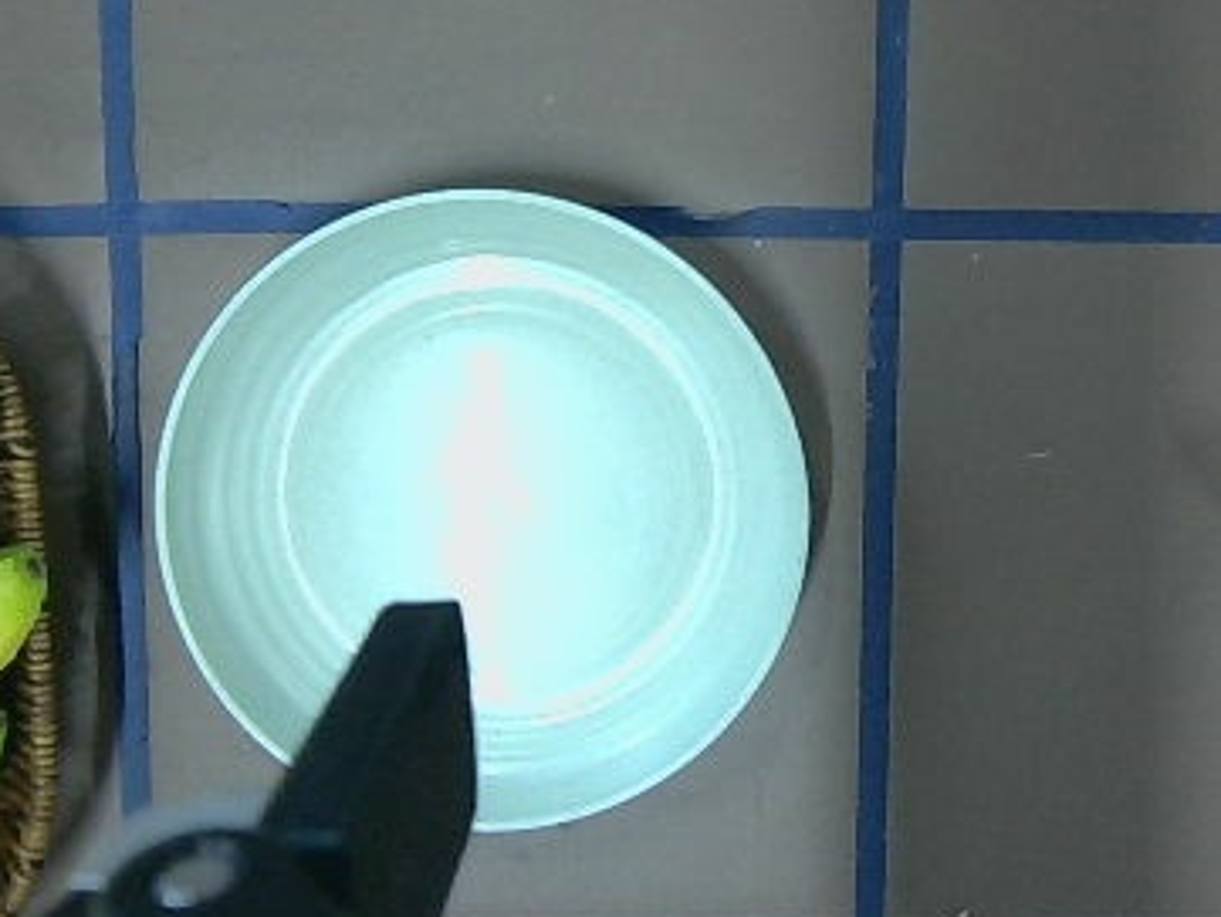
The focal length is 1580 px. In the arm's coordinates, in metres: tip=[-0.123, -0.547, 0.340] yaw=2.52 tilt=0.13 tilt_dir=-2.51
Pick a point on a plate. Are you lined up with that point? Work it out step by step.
Plate: at (475, 397)
Going straight down, the gripper lands at: (850, 278)
Offset right in the picture ≈ -0.119 m
Offset up in the picture ≈ -0.035 m
Picture right, in the arm's axes = (cos(yaw), sin(yaw)) = (cos(2.52), sin(2.52)) = (-0.813, 0.582)
Picture up, in the arm's axes = (-sin(yaw), cos(yaw)) = (-0.582, -0.813)
Move = offset right × picture right + offset up × picture up = -0.119 × (-0.813, 0.582) + (-0.035) × (-0.582, -0.813) = (0.117, -0.041) m
Target = tip + move = (-0.123, -0.547) + (0.117, -0.041) = (-0.006, -0.588) m
Distance to move = √(0.117² + (-0.041)²) = 0.124 m
Lined up (within 0.02 m)? 0.124 ≥ 0.02, so no
